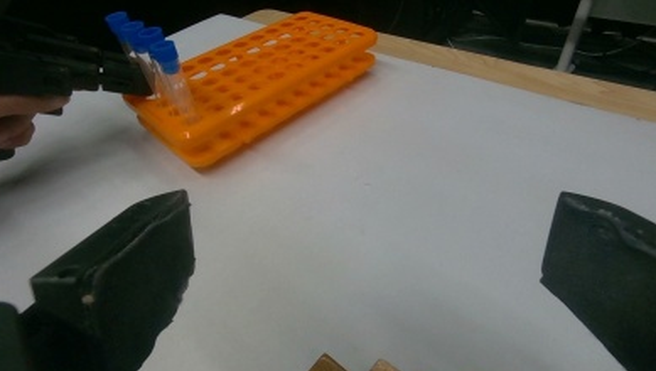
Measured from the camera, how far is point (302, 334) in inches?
8.30

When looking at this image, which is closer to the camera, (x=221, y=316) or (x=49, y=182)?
(x=221, y=316)

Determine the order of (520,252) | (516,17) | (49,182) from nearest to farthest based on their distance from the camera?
1. (520,252)
2. (49,182)
3. (516,17)

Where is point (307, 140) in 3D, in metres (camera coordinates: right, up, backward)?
(-0.019, 0.042, -0.343)

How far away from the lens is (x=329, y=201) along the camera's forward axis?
0.28 meters

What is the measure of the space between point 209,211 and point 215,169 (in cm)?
5.1

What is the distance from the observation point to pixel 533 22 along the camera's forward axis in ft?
6.06

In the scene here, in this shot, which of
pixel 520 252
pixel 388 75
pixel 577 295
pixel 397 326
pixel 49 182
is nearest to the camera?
pixel 577 295

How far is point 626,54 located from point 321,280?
1.97 metres

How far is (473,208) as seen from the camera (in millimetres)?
266

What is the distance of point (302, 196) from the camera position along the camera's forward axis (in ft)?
0.96

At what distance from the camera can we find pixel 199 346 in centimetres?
21.1

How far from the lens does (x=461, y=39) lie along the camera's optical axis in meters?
1.85

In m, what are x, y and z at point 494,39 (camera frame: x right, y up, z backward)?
(0.834, 0.729, -1.816)

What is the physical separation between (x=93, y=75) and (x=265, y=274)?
20.9 centimetres

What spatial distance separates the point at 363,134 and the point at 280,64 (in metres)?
0.11

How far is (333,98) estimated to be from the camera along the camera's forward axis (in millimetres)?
393

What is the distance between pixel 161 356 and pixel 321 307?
0.313 feet

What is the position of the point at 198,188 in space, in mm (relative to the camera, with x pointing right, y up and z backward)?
(-109, -2, -310)

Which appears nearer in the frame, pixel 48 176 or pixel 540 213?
pixel 540 213

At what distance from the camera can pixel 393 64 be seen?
1.422ft

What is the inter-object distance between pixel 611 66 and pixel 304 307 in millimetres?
1866

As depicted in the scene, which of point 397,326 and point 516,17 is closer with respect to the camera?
point 397,326
